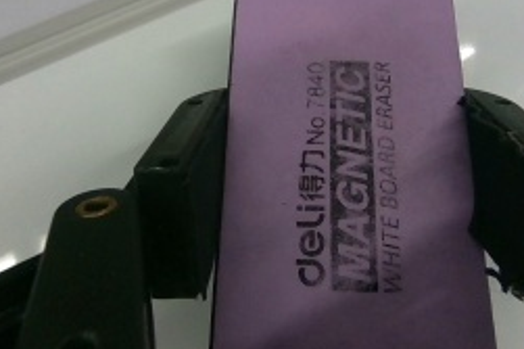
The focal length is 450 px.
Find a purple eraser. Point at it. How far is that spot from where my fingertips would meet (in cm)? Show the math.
Where the fingertips would meet: pixel (339, 139), depth ≈ 11.4 cm
Purple eraser: pixel (351, 260), depth ≈ 7.7 cm
Forward = object depth - fingertip depth = 7.7 - 11.4 = -3.7 cm
Right of the fingertips ≈ -0.1 cm
Down from the fingertips ≈ 1.8 cm
Straight-line distance = √(forward² + right² + down²) = √((-3.7)² + (-0.1)² + 1.8²) = 4.1 cm
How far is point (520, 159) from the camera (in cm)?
6.9
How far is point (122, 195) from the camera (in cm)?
6.6
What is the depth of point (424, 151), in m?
0.084
